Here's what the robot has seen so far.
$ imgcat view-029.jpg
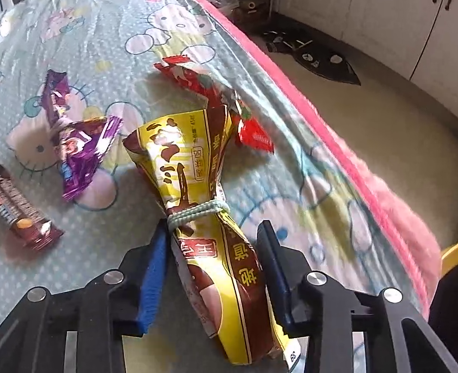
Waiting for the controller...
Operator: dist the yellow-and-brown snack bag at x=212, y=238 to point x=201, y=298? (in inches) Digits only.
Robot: 1.0
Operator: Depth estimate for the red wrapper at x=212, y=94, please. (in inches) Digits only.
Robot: 6.2
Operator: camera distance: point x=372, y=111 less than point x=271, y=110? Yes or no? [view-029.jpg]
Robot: No
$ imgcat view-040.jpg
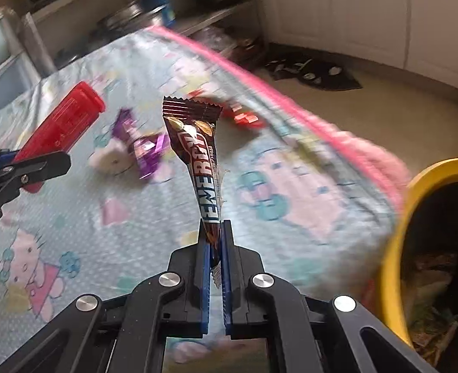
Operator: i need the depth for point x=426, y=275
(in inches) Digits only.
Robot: 12.1
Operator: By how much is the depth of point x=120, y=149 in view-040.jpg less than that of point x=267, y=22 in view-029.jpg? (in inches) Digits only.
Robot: 38.4
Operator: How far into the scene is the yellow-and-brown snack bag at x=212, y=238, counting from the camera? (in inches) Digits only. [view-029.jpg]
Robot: 4.2
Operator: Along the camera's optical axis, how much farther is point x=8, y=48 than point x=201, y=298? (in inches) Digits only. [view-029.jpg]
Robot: 5.5
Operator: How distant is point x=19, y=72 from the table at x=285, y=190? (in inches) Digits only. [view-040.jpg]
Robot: 37.0
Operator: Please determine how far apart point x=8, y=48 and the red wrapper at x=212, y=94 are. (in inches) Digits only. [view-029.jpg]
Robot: 13.3
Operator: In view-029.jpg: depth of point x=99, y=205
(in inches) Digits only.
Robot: 5.3
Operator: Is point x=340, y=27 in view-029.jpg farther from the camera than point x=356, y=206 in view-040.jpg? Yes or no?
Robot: Yes
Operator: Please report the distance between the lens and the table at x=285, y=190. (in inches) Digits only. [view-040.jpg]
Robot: 8.1
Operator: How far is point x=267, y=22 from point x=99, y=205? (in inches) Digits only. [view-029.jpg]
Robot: 58.4
